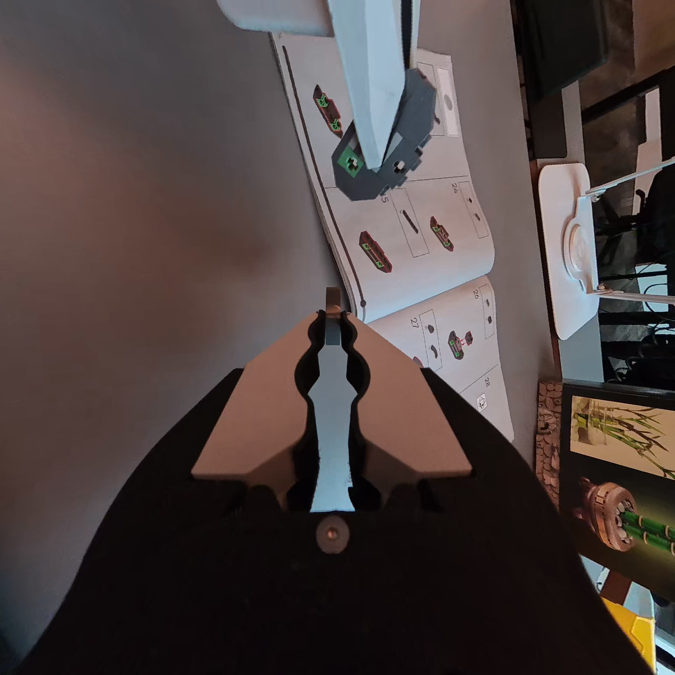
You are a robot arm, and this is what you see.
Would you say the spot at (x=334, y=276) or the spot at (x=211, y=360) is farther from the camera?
the spot at (x=334, y=276)
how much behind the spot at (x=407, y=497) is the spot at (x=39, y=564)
5.9 centimeters
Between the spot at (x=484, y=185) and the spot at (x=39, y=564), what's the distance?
40.2 centimeters
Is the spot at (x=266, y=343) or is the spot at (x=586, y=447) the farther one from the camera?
the spot at (x=586, y=447)
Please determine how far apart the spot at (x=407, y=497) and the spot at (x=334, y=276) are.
15.5 centimeters
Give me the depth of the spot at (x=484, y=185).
28.3 centimeters
